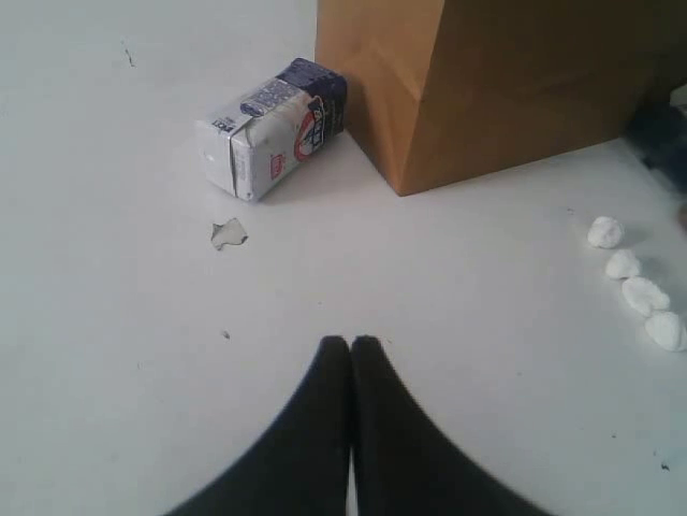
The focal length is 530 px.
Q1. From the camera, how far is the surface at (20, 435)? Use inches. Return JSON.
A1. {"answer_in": 8.4}

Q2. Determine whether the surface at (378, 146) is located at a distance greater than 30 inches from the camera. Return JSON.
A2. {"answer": false}

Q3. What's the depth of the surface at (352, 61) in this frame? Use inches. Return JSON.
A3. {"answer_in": 14.2}

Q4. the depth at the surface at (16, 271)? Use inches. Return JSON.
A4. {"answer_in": 10.7}

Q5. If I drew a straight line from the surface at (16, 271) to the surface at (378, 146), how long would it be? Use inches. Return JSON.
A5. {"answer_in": 8.8}

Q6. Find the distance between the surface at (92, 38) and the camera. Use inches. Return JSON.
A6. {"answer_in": 17.7}

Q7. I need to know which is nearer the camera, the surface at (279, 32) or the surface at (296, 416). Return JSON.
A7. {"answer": "surface at (296, 416)"}

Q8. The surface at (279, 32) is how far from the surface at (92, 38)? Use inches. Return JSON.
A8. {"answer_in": 6.3}

